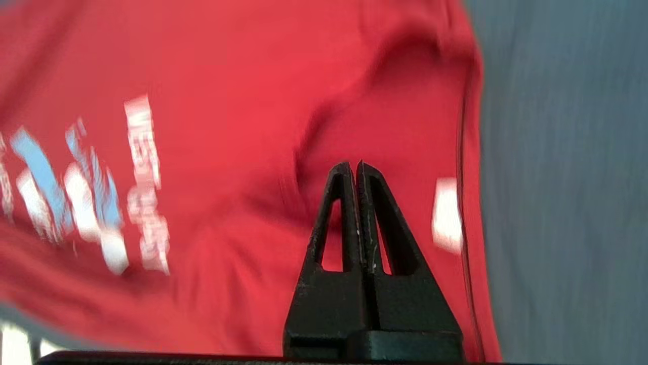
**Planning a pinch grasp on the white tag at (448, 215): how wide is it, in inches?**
0.6 in

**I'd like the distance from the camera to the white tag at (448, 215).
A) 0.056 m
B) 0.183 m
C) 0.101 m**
B

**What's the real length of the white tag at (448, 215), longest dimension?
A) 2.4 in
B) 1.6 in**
B

